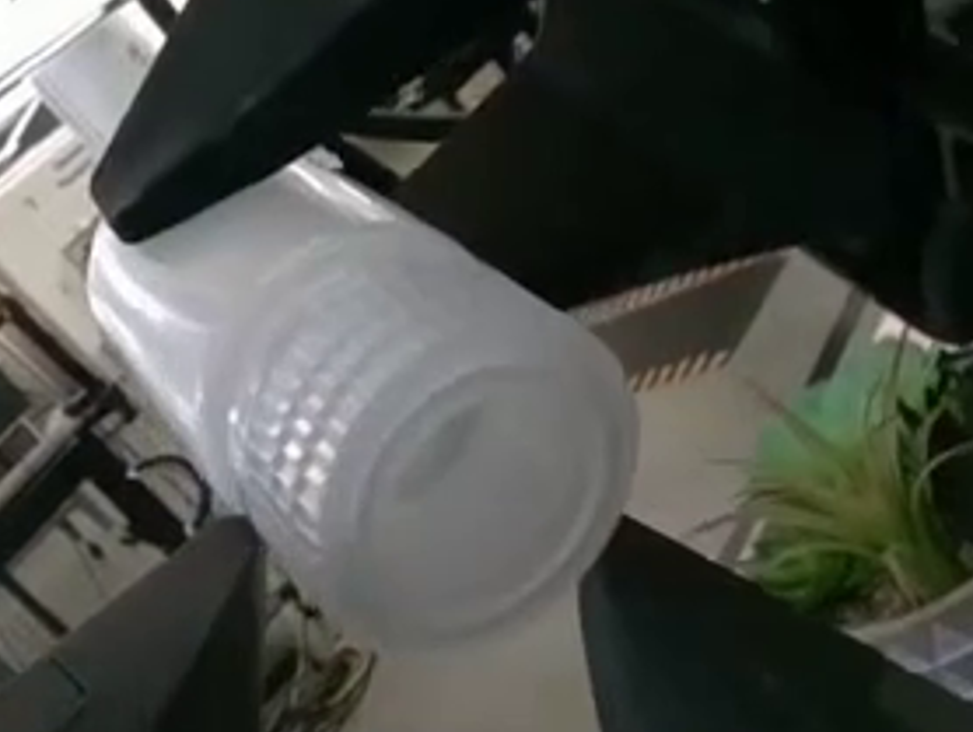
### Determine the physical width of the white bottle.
3.1 cm

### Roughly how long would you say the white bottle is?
5.2 cm

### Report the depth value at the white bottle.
9.1 cm

